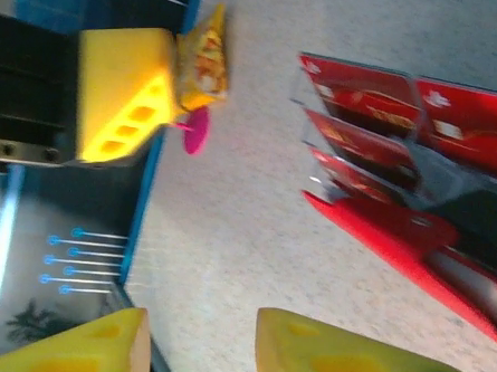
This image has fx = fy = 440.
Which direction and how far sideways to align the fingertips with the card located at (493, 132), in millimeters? right: 118
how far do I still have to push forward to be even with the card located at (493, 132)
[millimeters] 95
